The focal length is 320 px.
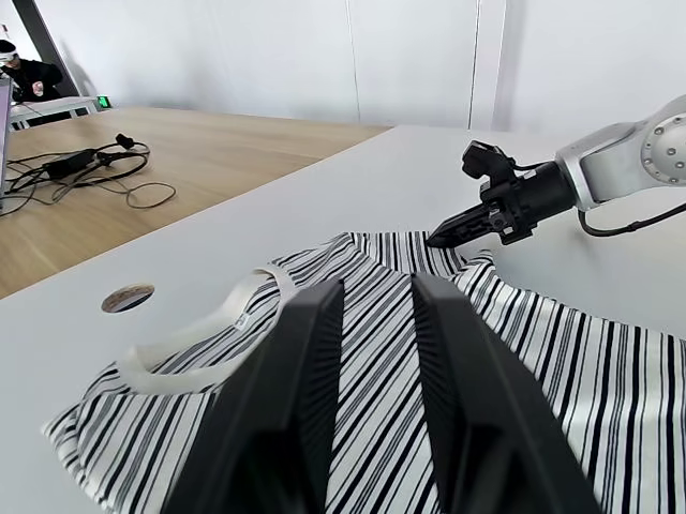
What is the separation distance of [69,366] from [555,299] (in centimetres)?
43.5

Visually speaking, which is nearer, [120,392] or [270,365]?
[270,365]

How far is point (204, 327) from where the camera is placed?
29.4 cm

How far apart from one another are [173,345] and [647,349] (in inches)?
14.81

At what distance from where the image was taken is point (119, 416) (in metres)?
0.23

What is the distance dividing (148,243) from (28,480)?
0.951ft

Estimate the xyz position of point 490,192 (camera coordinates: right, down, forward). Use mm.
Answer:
(123, -75, 297)

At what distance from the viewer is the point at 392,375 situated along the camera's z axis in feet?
0.80

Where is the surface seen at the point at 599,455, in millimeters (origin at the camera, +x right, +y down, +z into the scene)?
(145, 108, 192)

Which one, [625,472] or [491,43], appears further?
[491,43]

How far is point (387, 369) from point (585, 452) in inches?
5.12

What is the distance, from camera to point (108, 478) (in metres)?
0.20

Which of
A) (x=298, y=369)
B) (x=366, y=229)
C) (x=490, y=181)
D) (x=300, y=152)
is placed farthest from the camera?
(x=300, y=152)

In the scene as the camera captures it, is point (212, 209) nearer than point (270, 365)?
No

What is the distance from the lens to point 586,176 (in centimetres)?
27.2

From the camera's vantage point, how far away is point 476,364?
61 millimetres

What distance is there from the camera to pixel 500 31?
2.529 feet

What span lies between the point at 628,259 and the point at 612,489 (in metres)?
0.25

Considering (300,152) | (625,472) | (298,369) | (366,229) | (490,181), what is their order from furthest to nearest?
(300,152), (366,229), (490,181), (625,472), (298,369)

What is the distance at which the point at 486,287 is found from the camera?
0.30m

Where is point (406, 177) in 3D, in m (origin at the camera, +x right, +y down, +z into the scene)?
(0.091, -0.173, 0.573)

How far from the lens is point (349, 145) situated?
78.2 cm

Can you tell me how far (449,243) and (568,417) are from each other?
197 mm
